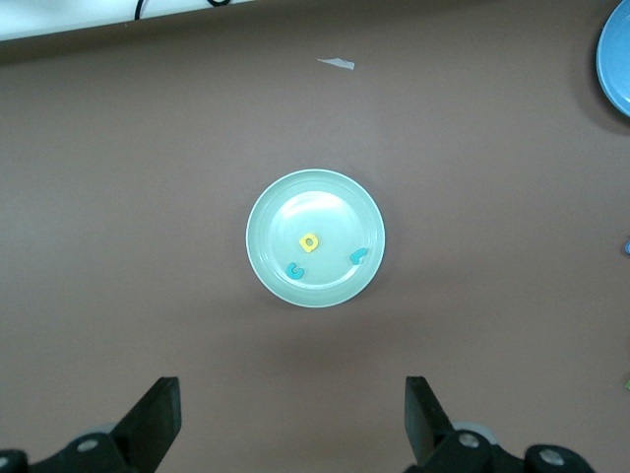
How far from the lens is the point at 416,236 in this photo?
56.6cm

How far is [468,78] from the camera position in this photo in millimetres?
549

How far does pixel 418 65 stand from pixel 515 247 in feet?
0.99

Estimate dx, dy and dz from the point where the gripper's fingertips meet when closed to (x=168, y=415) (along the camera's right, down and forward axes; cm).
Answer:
(-4.4, 0.1, -2.6)

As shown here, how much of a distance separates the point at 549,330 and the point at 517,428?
0.16 metres

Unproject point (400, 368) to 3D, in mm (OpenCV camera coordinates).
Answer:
(125, 193, 578)

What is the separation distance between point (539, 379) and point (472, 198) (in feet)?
0.96

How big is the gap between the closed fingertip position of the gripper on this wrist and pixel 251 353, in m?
0.44

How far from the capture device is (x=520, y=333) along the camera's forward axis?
0.57 meters

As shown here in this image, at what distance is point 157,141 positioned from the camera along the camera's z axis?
22.35 inches

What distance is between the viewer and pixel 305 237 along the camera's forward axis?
562 mm

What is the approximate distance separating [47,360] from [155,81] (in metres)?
0.46

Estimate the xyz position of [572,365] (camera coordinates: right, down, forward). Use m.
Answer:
(0.384, 0.187, 0.570)

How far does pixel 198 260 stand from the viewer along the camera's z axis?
57.7cm

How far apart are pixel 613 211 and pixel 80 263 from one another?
0.80 metres

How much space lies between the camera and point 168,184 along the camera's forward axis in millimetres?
571

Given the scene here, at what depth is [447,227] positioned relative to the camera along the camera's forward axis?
563 millimetres

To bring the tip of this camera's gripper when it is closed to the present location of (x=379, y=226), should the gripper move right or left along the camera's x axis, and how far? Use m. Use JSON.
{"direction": "right", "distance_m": 0.098}

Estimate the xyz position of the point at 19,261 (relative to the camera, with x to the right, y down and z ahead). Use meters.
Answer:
(-0.463, 0.032, 0.586)

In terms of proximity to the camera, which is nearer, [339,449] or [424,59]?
[424,59]

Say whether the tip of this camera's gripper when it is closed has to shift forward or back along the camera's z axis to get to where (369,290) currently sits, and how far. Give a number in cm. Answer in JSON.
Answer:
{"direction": "forward", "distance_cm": 40.8}

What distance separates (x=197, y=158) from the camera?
0.57 m

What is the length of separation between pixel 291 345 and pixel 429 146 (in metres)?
0.36

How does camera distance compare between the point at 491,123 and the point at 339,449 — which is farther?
the point at 339,449
